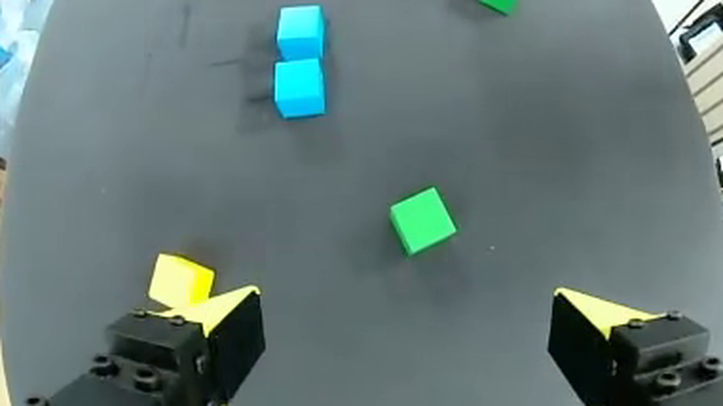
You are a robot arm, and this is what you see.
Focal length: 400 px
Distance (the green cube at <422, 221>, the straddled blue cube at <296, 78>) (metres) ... 0.12
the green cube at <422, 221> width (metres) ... 0.03
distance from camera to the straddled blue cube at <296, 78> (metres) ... 0.26
